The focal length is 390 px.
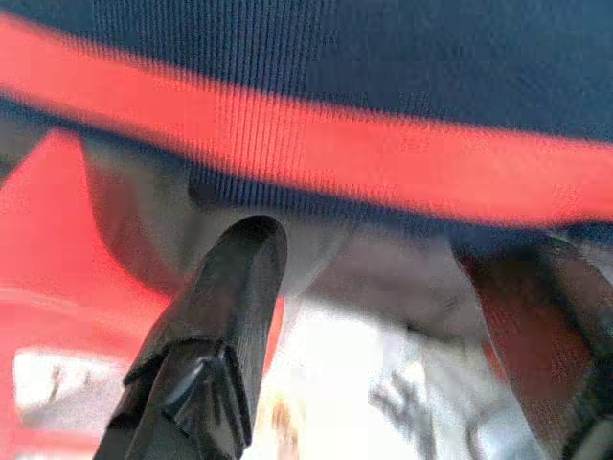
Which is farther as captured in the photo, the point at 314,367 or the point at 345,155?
the point at 314,367

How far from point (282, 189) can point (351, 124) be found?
0.018 meters

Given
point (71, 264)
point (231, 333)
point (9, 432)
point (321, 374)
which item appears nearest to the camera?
point (231, 333)

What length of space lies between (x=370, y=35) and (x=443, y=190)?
0.031m

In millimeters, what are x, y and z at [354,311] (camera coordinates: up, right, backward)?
(-199, 109, -907)

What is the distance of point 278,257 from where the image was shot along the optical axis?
0.088 meters

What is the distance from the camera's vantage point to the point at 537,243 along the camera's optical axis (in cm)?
7.4

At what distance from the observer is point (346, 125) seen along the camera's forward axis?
0.233 ft

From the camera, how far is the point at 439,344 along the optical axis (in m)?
0.948

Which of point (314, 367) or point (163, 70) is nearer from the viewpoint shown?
point (163, 70)

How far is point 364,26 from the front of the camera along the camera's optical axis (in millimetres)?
66

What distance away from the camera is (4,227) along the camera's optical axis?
0.304 m

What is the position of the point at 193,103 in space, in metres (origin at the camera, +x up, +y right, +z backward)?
(0.024, -0.022, -0.074)

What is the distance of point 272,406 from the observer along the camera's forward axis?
715 millimetres

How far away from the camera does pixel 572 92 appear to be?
6.6 cm

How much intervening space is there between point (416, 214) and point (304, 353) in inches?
30.60

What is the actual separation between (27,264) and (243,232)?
0.293 metres

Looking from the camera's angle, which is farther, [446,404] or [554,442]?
[446,404]

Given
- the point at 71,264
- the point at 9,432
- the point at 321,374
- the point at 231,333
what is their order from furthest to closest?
the point at 321,374 → the point at 9,432 → the point at 71,264 → the point at 231,333

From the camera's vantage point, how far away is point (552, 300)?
0.068 metres

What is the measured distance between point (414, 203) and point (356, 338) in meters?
0.841

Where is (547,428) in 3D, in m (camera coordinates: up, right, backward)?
(-0.033, 0.039, -0.063)
